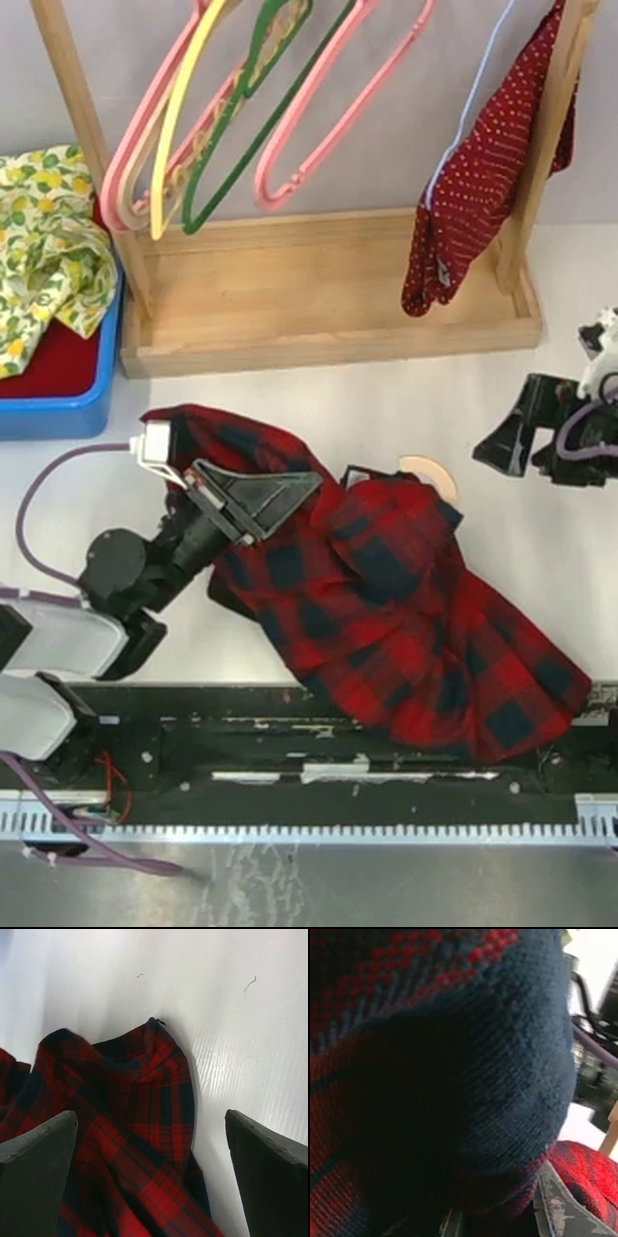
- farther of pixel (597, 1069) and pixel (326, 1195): pixel (597, 1069)
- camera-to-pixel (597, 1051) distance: 0.393 meters
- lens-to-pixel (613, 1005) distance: 0.410 meters
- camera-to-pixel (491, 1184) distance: 0.102 meters
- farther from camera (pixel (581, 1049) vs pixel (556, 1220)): pixel (581, 1049)
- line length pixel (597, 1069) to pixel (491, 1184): 0.311 meters
